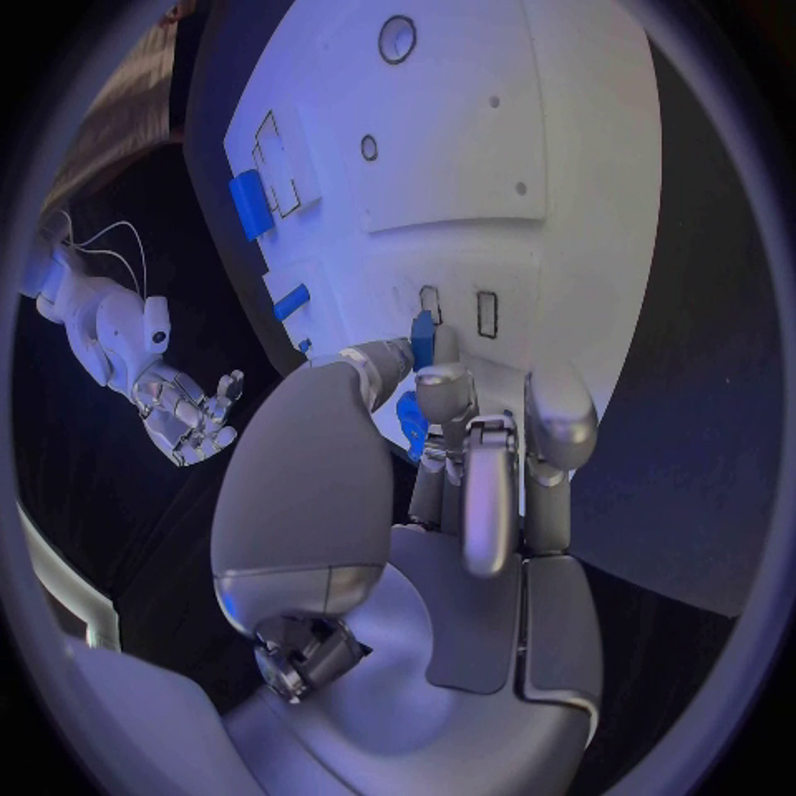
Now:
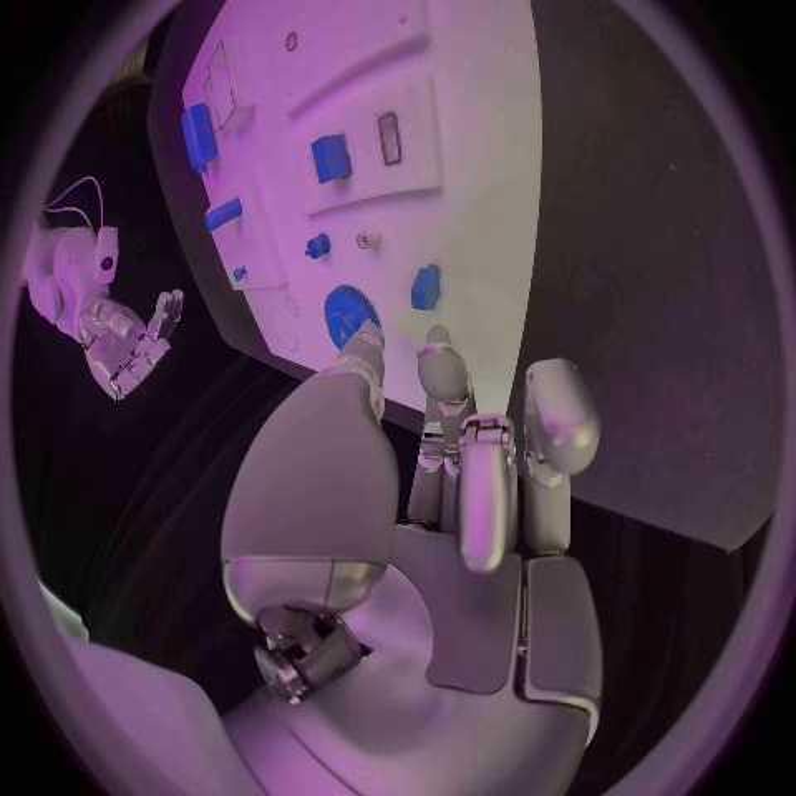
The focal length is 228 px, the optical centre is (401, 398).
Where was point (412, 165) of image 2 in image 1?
[506, 344]
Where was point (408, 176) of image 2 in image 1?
[501, 352]
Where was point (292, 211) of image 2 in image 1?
[368, 318]
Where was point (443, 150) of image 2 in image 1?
[537, 338]
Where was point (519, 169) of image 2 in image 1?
[601, 374]
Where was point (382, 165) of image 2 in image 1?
[475, 332]
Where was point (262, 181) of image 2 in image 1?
[333, 278]
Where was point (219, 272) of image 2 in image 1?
[275, 322]
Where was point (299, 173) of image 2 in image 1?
[379, 294]
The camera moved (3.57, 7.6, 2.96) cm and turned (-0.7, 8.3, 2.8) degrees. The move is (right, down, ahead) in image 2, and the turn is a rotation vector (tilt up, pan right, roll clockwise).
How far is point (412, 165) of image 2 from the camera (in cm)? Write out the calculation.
Match in image 1: (506, 344)
Lens distortion: small
Without the rotation = (506, 344) rotated by (0.7, -8.3, -2.8) degrees = (466, 340)
Shift in y = 340 - 165 = 175 px
Pixels from centre = 340 - 398 = -58 px
Depth = (focal length * move down - pixels from centre * move ahead) / shift = (228 * 7.6 - (-58) * 2.96) / 175 = (1732.8 - (-171.68)) / 175 = 1904.48 / 175 = 10.9 cm
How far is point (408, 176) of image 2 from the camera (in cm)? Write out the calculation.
Match in image 1: (501, 352)
Lens distortion: small
Without the rotation = (501, 352) rotated by (0.7, -8.3, -2.8) degrees = (462, 348)
Shift in y = 348 - 176 = 172 px
Pixels from centre = 348 - 398 = -50 px
Depth = (focal length * move down - pixels from centre * move ahead) / shift = (228 * 7.6 - (-50) * 2.96) / 172 = (1732.8 - (-148)) / 172 = 1880.8 / 172 = 10.9 cm
